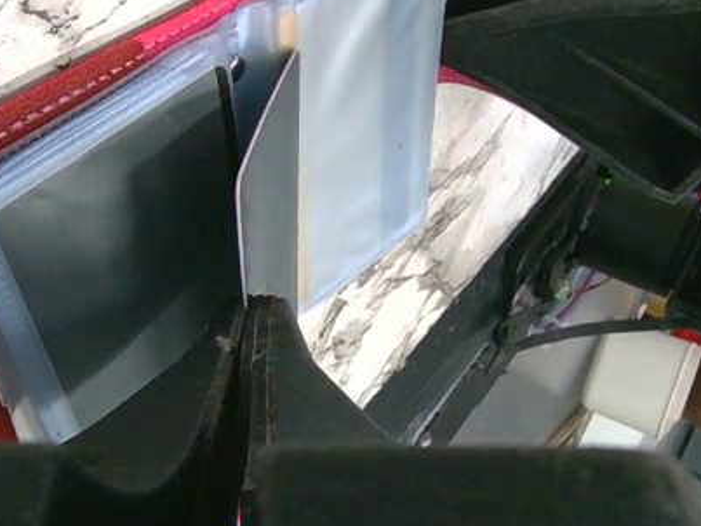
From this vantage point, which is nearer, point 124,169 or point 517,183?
point 124,169

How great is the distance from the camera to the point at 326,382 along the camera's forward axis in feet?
0.326

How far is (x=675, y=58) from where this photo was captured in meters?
0.195

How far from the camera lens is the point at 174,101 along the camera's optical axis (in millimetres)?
133

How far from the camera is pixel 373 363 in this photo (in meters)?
0.300

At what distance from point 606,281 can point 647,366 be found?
0.738 ft

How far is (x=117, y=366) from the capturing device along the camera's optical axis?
14.5 centimetres

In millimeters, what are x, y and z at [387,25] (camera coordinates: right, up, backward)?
(9, 58, -182)

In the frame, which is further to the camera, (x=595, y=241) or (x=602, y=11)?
(x=595, y=241)

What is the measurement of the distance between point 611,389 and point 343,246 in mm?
651

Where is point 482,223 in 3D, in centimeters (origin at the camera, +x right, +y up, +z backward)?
(5.9, 1.8, -34.6)

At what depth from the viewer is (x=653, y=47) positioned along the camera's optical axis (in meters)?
0.195

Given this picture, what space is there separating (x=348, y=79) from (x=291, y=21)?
1.08 inches

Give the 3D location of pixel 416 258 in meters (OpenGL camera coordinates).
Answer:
(0.025, 0.002, -0.297)

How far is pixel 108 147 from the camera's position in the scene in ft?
0.404

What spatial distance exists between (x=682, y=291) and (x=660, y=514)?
423 millimetres

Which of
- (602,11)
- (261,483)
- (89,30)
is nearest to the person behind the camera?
(261,483)

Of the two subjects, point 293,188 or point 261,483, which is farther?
point 293,188

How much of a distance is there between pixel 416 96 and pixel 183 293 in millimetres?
90

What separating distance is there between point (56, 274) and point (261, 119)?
51mm

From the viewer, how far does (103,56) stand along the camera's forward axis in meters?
0.125

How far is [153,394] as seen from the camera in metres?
0.093

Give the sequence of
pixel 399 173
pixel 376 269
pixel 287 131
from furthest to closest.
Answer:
pixel 376 269, pixel 399 173, pixel 287 131
